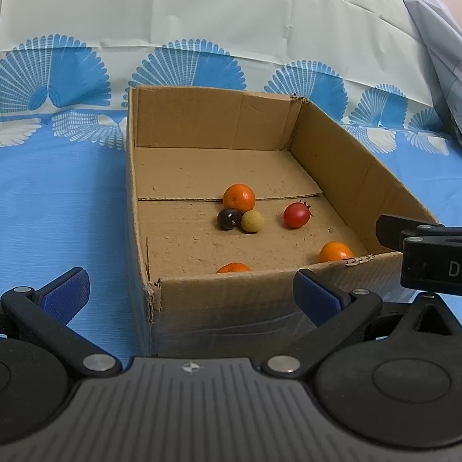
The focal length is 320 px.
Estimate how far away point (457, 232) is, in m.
0.091
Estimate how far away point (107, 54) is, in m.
0.563
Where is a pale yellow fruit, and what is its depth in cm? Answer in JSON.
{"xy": [252, 219], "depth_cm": 35.8}
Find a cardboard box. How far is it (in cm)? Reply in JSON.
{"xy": [196, 142], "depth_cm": 49.8}
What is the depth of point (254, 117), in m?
0.483
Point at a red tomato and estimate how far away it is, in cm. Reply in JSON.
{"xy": [297, 215], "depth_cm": 36.7}
